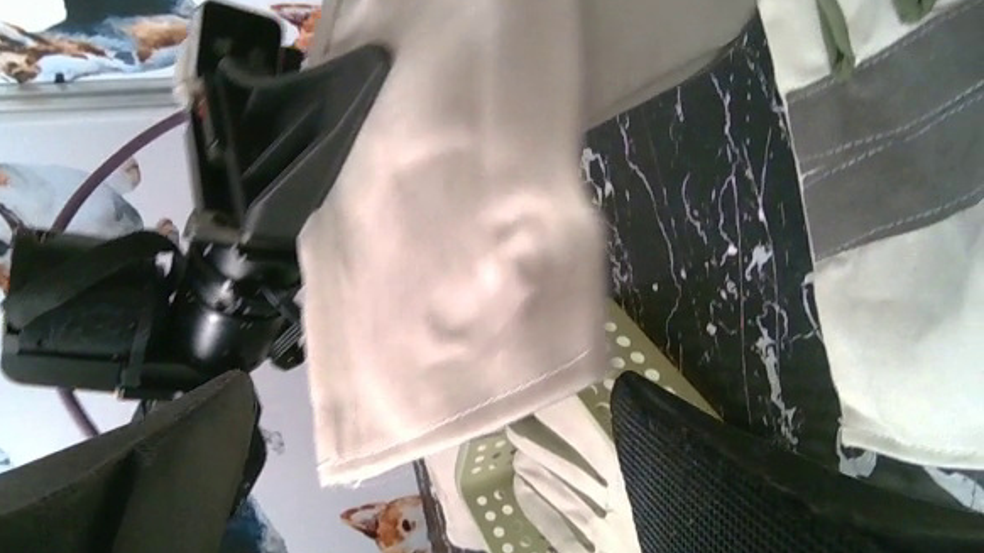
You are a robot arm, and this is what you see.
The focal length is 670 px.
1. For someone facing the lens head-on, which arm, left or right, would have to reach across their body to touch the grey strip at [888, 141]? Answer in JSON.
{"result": "right"}
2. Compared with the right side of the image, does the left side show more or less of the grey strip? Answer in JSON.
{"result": "less"}
